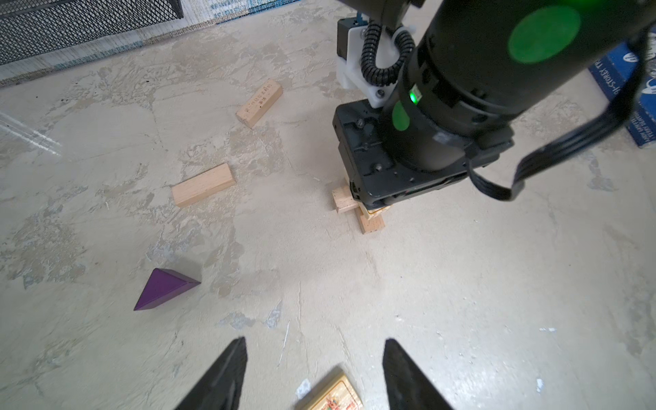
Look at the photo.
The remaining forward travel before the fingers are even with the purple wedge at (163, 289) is 11 centimetres.
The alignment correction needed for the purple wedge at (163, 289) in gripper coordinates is 15 centimetres left and 10 centimetres down.
